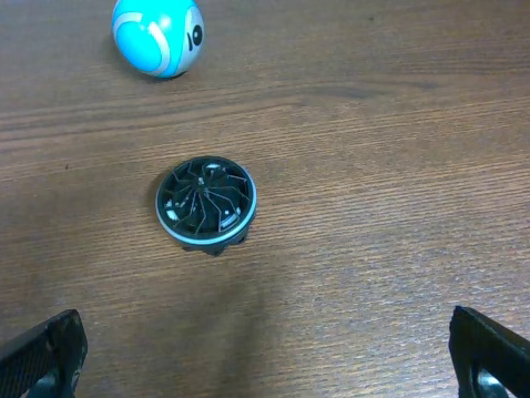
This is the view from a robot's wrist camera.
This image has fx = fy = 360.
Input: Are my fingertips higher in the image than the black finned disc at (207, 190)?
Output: no
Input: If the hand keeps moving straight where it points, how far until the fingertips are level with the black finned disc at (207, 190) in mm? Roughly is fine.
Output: 102 millimetres
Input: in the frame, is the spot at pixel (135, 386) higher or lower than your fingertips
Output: lower
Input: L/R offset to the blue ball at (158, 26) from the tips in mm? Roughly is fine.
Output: left: 62 millimetres
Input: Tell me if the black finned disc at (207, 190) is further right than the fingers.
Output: no
